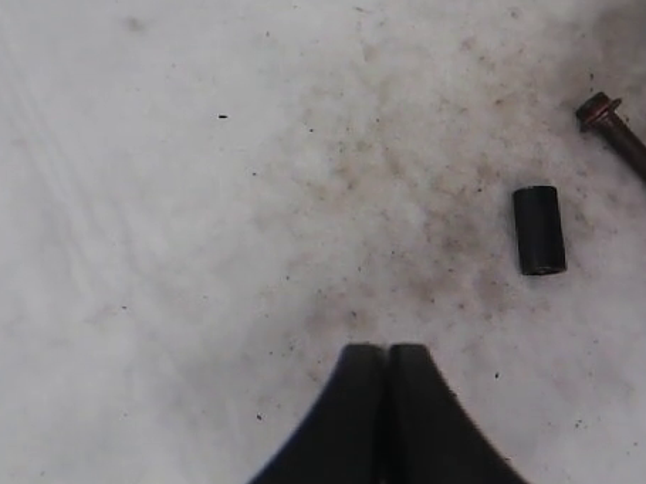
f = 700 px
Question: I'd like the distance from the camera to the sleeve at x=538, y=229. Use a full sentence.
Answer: From the viewpoint of this photo, the sleeve at x=538, y=229 is 271 mm away.

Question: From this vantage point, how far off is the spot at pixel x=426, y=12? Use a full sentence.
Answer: Along the camera's viewing axis, the spot at pixel x=426, y=12 is 302 mm out.

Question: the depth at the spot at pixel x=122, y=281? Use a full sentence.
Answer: The distance between the lens and the spot at pixel x=122, y=281 is 275 mm.

